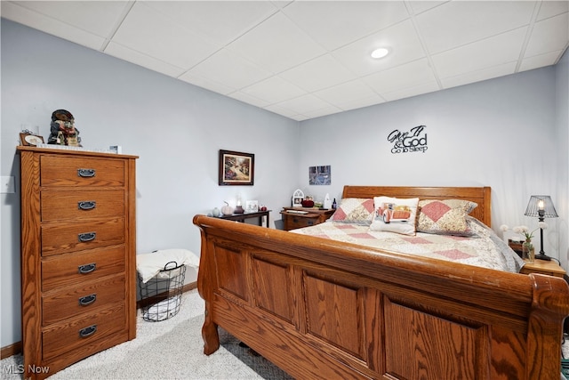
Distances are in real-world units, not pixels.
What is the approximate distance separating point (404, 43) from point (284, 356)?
2464mm

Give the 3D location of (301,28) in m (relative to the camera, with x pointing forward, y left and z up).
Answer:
(1.91, -0.13, 1.23)

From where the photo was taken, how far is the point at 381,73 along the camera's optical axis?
8.63ft

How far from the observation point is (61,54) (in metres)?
2.07

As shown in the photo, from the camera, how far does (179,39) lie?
2043 millimetres

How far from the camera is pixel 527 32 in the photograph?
1.92m

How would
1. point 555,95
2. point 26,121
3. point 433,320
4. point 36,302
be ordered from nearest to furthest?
point 433,320, point 36,302, point 26,121, point 555,95

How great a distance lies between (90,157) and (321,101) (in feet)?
9.11

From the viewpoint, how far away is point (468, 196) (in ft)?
9.47

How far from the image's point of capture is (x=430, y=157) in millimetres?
3207

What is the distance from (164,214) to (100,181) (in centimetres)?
96

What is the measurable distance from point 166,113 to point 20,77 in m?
1.11

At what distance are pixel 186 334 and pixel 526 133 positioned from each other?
385 centimetres

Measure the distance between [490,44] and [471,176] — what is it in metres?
1.44

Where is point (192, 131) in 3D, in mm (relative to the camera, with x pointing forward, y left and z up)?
(2988, 1104, 704)

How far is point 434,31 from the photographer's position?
1.92m

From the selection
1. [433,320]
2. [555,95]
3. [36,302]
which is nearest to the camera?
[433,320]

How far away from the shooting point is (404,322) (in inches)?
38.3

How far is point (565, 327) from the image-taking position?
210cm

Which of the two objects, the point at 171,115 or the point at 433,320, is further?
the point at 171,115

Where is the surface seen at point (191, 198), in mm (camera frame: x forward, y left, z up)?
(2996, 1117, -107)

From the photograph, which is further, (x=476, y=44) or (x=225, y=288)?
(x=476, y=44)

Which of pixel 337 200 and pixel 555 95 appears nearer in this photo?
pixel 555 95
